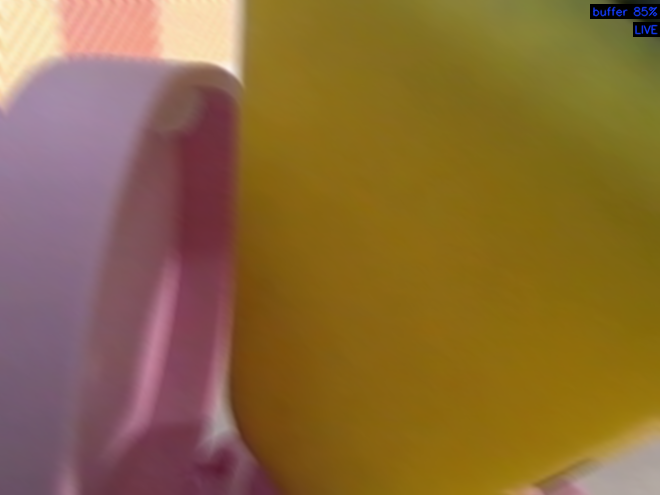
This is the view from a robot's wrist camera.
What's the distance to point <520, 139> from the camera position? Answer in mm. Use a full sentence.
From the viewpoint of this photo, point <520, 139> is 33 millimetres away.
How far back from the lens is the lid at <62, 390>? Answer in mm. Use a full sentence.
In camera coordinates, the lid at <62, 390> has a depth of 47 millimetres.
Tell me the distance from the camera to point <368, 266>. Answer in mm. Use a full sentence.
The estimated depth of point <368, 266> from the camera is 41 millimetres.
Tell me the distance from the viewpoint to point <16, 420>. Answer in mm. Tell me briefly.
Point <16, 420> sits 48 millimetres from the camera.
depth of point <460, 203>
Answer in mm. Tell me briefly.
Point <460, 203> has a depth from the camera of 36 millimetres.
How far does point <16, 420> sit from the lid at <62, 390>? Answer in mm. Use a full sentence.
The lid at <62, 390> and point <16, 420> sit about 3 millimetres from each other.
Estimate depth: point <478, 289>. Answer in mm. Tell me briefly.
The distance from the camera to point <478, 289> is 37 millimetres.
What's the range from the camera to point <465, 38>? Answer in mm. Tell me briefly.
In camera coordinates, point <465, 38> has a depth of 34 millimetres.
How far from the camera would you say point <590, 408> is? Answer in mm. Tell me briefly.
The camera's distance to point <590, 408> comes out to 36 millimetres.
